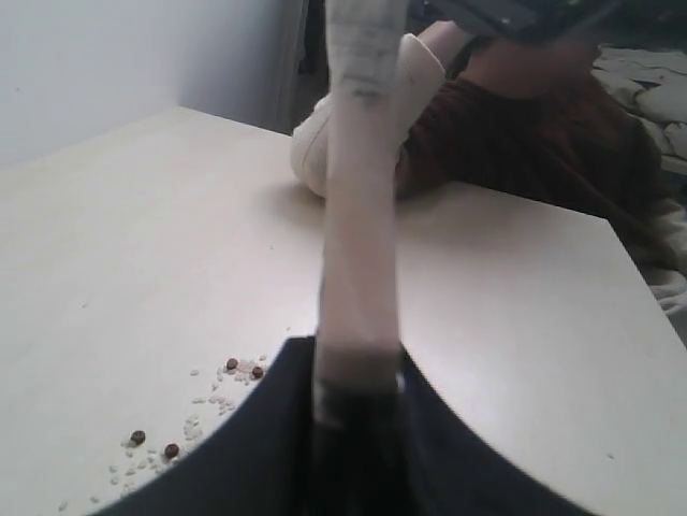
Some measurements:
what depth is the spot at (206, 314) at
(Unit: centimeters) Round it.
40 cm
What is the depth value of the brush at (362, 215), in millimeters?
86 mm
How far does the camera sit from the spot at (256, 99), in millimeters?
1156 mm
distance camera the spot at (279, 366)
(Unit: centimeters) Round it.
10 cm
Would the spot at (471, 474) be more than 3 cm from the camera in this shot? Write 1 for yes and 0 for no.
1
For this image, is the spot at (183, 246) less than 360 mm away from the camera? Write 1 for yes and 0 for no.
0
